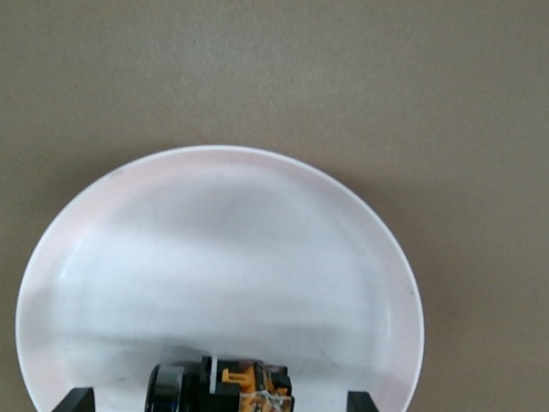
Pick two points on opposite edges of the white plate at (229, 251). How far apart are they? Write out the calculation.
Real size ≈ 18.1 cm
Edges: (17, 327), (422, 327)
Size in the image = 422 − 17 = 405 px
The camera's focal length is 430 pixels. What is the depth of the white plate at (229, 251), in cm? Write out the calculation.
Distance from the camera = focal length × real size / size in the image = 430 × 18.1 / 405 = 19.2 cm
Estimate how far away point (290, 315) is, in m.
0.208
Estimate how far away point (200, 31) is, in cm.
17.8
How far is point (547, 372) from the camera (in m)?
0.216
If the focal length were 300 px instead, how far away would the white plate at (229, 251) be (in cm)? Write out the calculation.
Distance from the camera = focal length × real size / size in the image = 300 × 18.1 / 405 = 13.4 cm
